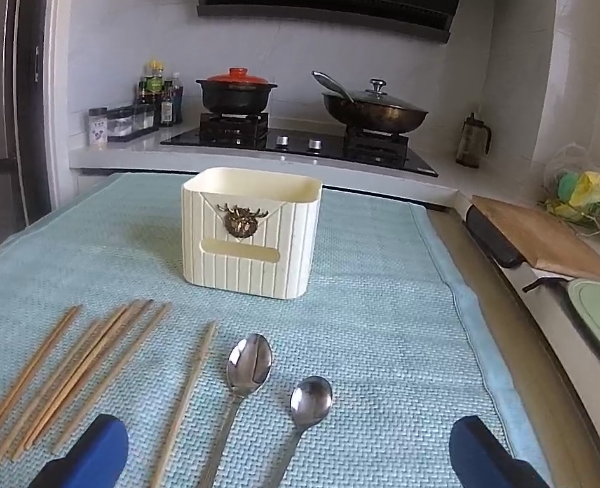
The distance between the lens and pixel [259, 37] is 52.0 in.
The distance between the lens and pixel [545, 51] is 32.9 in.
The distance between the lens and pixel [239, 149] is 39.1 in.
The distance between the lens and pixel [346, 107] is 41.2 in.
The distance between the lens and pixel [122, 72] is 45.3 in.
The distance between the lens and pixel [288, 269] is 18.2 in.
